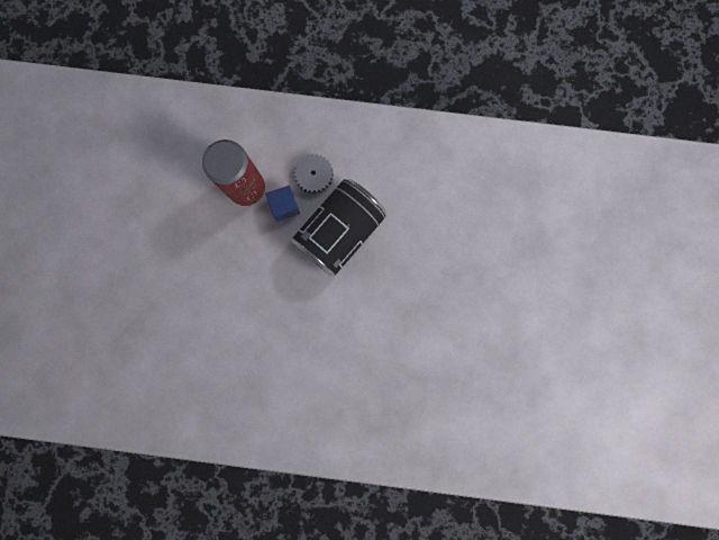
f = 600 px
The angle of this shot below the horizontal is 85 deg.
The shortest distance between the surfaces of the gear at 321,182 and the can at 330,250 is 1.9 centimetres.
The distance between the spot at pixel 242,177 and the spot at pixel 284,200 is 10.1 centimetres.
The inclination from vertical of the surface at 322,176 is 89 deg.
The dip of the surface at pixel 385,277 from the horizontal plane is 0 deg.
